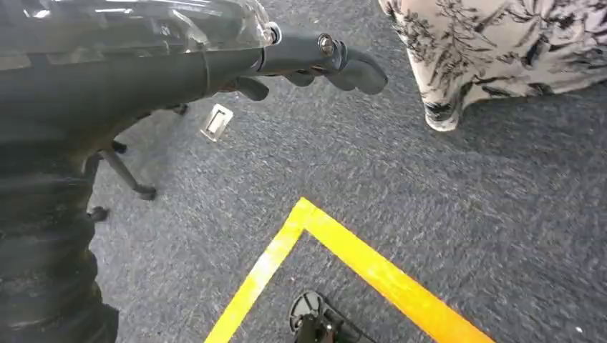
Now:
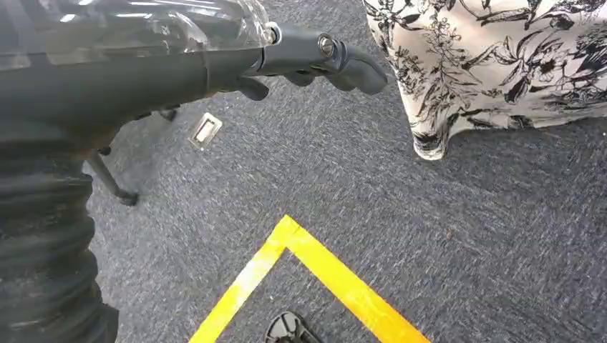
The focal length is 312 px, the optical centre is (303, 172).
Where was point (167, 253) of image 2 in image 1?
[188, 243]
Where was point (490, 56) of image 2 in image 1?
[504, 13]
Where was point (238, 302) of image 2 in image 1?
[260, 285]
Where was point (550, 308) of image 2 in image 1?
[579, 270]
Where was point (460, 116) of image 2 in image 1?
[474, 84]
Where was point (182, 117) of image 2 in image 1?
[193, 111]
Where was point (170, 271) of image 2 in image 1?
[191, 260]
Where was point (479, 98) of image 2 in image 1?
[495, 65]
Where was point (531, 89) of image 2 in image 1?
[550, 48]
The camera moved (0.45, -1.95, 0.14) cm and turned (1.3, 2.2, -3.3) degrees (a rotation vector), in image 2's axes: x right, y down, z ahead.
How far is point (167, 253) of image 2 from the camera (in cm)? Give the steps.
Match in image 1: (188, 243)
Lens distortion: small
Corrected for the turn = (188, 243) rotated by (-1.3, -2.2, 3.3) degrees = (169, 244)
Disparity in y = 244 - 253 = -9 px, too small to triangulate
Depth by eye: about 69.6 cm
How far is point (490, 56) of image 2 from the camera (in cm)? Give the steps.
Match in image 1: (504, 13)
Lens distortion: small
Corrected for the turn = (504, 13) rotated by (-1.3, -2.2, 3.3) degrees = (494, 36)
Disparity in y = 36 - 56 = -20 px
Pixels from centre = 36 - 172 = -136 px
Depth = (focal length * move down - pixels from centre * move ahead) / disparity = (312 * (-1.95) - (-136) * 0.14) / (-20) = (-608.4 - (-19.04)) / (-20) = -589.36 / (-20) = 29.5 cm
